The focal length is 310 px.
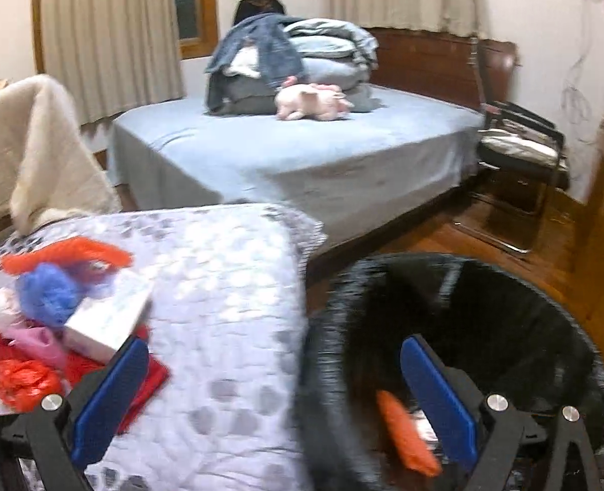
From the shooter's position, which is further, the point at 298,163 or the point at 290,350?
the point at 298,163

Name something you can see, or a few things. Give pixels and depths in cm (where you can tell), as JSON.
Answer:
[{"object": "black bin bag", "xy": [516, 334], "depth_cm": 30.5}, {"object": "orange wrapper", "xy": [405, 436]}]

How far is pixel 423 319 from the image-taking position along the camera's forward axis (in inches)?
12.45

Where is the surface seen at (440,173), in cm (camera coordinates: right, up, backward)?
(64.4, 33.1, -128.7)

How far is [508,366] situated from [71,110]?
0.938 m

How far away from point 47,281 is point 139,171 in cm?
131.4

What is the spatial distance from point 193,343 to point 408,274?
0.226 m

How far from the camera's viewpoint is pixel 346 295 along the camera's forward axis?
27.0cm

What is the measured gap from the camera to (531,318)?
0.294 metres

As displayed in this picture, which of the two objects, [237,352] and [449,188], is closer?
[237,352]

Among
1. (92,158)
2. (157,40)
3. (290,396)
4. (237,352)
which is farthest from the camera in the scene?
(157,40)

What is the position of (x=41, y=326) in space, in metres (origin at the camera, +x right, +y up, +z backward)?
(-0.243, -0.075, -0.203)

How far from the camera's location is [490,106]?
102.1 cm

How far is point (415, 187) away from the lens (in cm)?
117.6

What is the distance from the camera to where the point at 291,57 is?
122.9cm

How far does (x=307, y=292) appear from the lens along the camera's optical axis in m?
1.010

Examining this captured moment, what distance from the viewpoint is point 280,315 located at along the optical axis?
292 mm

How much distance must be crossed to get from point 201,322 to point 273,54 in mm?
1342
